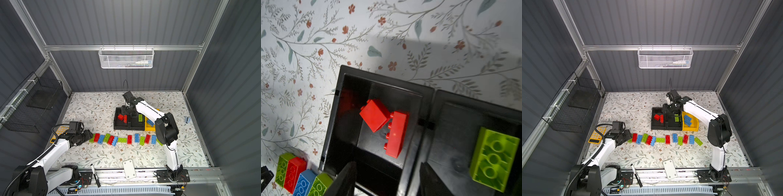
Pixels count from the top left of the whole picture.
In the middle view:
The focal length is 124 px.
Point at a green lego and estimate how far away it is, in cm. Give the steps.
Location: (493, 159)
Opposite edges: (484, 185), (500, 133)
Size in pixels = √((500 − 484)² + (185 − 133)²) = 54 px
Actual size ≈ 6.4 cm
Distance = focal length × actual size / size in pixels = 124 × 6.4 / 54 = 14.7 cm
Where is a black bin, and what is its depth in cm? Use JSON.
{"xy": [342, 105], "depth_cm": 17.2}
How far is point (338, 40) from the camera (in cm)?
26.0
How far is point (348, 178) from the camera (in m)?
0.082
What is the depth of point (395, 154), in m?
0.181
